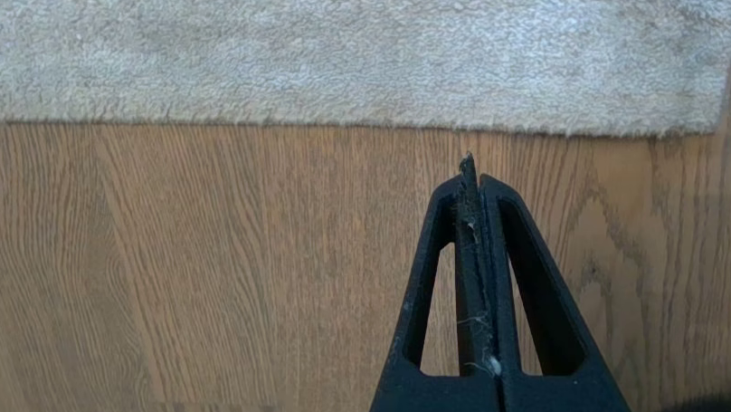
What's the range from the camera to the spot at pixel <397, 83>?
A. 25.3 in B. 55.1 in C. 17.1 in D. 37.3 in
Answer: C.
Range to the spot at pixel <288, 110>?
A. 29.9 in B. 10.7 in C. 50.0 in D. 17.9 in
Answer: D.
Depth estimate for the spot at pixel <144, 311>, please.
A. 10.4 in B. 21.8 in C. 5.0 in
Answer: B.
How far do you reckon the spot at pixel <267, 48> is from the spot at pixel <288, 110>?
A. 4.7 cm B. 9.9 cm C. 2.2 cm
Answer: A.
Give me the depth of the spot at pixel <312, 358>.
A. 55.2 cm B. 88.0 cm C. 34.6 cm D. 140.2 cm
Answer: A.
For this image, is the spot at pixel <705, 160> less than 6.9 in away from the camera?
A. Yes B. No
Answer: B.
